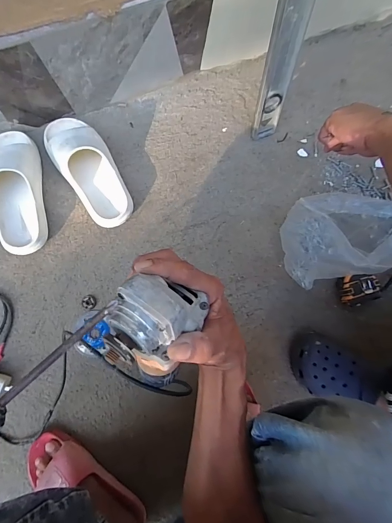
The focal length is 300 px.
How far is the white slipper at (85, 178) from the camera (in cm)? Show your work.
Edge pixels: (54, 120), (125, 221)
Real span across the line of sight ≈ 25.3 cm
Span in pixels = √((125 - 54)² + (221 - 120)²) = 123 px
Distance from the camera = focal length · real span / span in pixels = 300 · 25.3 / 123 = 61.7 cm
